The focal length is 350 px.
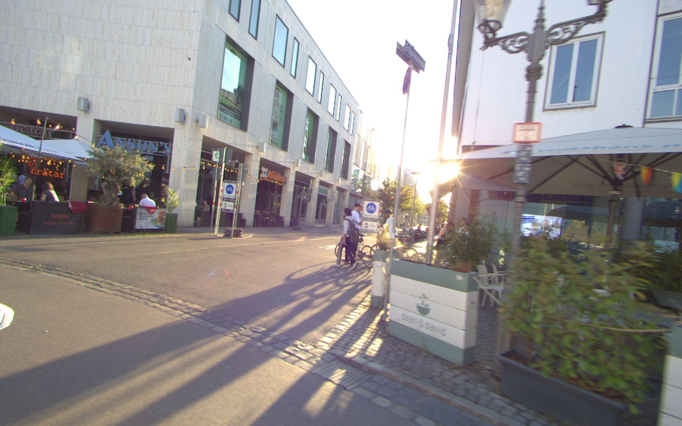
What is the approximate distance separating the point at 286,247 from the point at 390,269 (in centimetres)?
869

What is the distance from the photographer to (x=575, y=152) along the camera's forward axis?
177 inches

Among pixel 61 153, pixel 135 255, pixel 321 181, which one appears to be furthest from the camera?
pixel 321 181

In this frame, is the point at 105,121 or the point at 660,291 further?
the point at 105,121

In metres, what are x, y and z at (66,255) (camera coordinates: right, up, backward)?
(-5.76, -0.65, -7.32)

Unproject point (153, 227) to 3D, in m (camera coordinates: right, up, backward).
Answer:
(-6.73, -0.15, -12.49)

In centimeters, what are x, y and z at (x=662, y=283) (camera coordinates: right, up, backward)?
(599, -109, -656)

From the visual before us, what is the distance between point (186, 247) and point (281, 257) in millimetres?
2764

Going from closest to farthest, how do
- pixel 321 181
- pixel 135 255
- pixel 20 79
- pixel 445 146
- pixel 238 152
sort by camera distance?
pixel 445 146 → pixel 135 255 → pixel 20 79 → pixel 238 152 → pixel 321 181

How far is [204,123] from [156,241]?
22.3 feet

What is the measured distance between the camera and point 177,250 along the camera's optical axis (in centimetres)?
960

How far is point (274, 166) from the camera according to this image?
25642 mm

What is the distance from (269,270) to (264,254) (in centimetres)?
257

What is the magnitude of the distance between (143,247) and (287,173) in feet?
55.9

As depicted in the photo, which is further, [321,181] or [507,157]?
[321,181]

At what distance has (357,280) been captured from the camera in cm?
849

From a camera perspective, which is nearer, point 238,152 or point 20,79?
point 20,79

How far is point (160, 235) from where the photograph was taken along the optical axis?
12248 mm

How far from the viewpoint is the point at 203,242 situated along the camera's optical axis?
11671 millimetres

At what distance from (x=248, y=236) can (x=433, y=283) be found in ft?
41.6

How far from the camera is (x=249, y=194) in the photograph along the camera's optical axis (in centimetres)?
2072

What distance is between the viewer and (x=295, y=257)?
11154mm

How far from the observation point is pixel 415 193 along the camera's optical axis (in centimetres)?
2137
